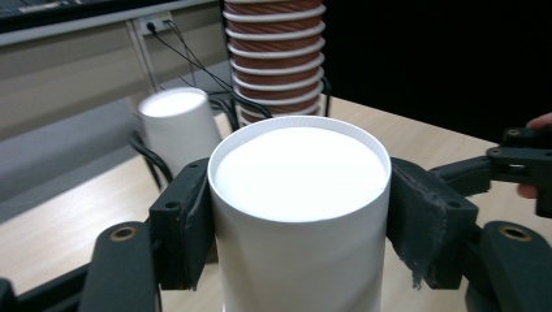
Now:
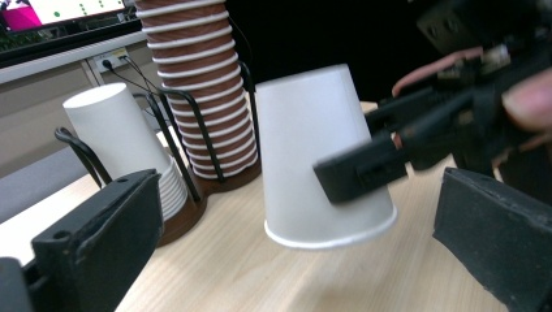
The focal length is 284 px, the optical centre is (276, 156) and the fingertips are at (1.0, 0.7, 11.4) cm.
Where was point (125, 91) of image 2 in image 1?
[206, 103]
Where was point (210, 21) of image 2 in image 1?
[307, 35]
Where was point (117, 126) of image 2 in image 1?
[192, 140]
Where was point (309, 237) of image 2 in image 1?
out of view
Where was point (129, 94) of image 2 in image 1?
[209, 106]
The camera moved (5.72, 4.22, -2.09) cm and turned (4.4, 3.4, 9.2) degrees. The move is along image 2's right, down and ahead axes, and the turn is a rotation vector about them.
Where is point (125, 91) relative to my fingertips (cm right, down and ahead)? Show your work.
Match in image 1: (206, 103)
Lens distortion: small
With the camera's turn undone = (206, 103) rotated by (-4.4, -3.4, -9.2) degrees = (183, 138)
Disparity in x = 183 − 125 = 58 px
Pixels from centre = 183 − 276 = -93 px
Depth = (focal length × move right − pixels from centre × move ahead) / disparity = (284 × 5.72 − (-93) × (-2.09)) / 58 = (1624.48 − 194.37) / 58 = 1430.11 / 58 = 24.7 cm
Right of the camera = (x − centre x) × depth / focal length = (125 − 276) × 24.7 / 284 = -13.1 cm
Down from the camera = (y − centre y) × depth / focal length = (91 − 156) × 24.7 / 284 = -5.7 cm
From the fingertips = (right, down, depth) − fingertips = (-13.1, -5.7, 24.7) − (1.0, 0.7, 11.4) = (-14.1, -6.4, 13.3) cm
If I closed now, would that point be between the fingertips? no
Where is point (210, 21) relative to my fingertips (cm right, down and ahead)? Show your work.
Match in image 1: (307, 35)
Lens distortion: small
With the camera's turn undone = (307, 35) rotated by (-4.4, -3.4, -9.2) degrees = (272, 58)
Disparity in x = 272 − 210 = 62 px
Pixels from centre = 272 − 276 = -4 px
Depth = (focal length × move right − pixels from centre × move ahead) / disparity = (284 × 5.72 − (-4) × (-2.09)) / 62 = (1624.48 − 8.36) / 62 = 1616.12 / 62 = 26.1 cm
Right of the camera ≈ -6.1 cm
Down from the camera ≈ -12.5 cm
From the fingertips = (right, down, depth) − fingertips = (-6.1, -12.5, 26.1) − (1.0, 0.7, 11.4) = (-7.1, -13.2, 14.7) cm
If I closed now, would that point be between the fingertips? no
